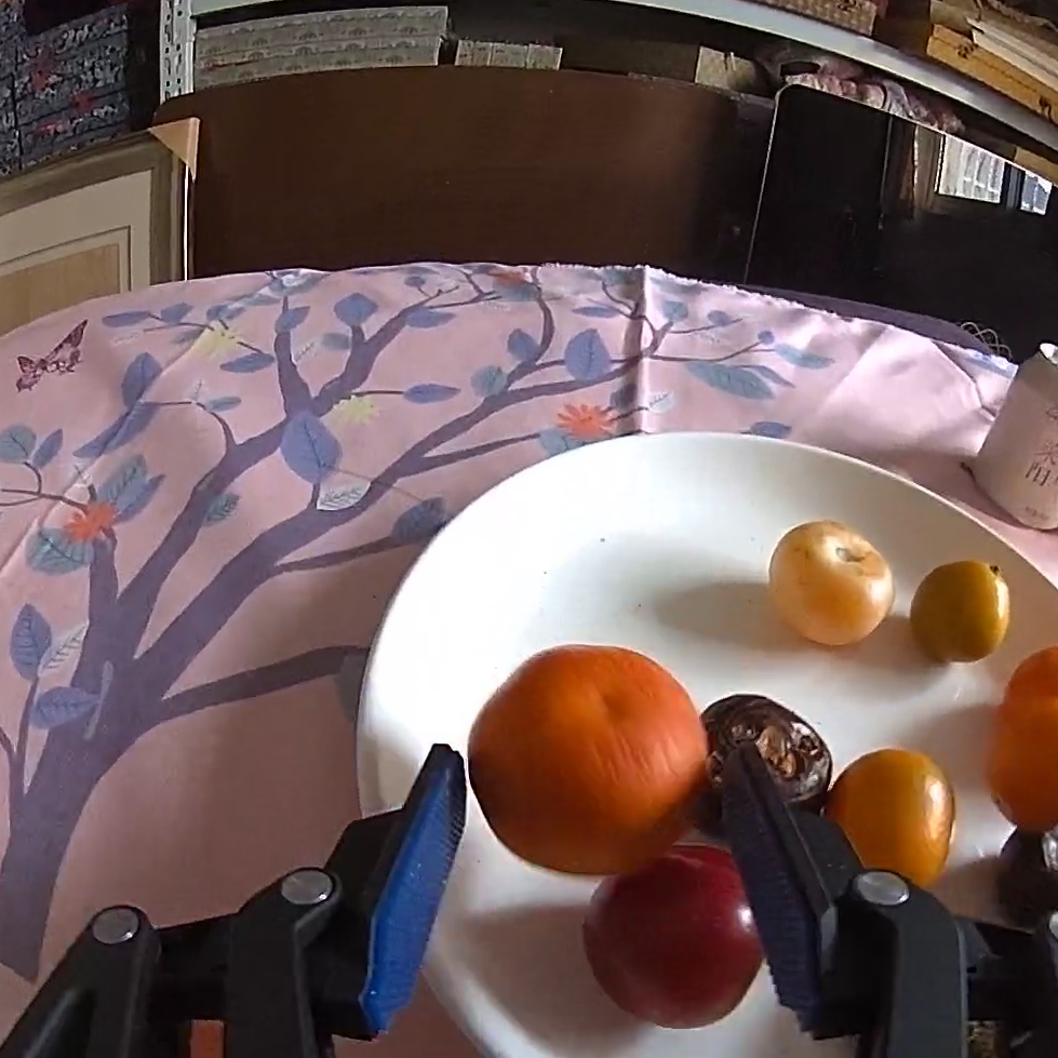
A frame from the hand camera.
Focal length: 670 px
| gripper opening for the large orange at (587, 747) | 0.04 metres |
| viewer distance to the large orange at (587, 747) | 0.10 metres |
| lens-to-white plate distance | 0.23 metres |
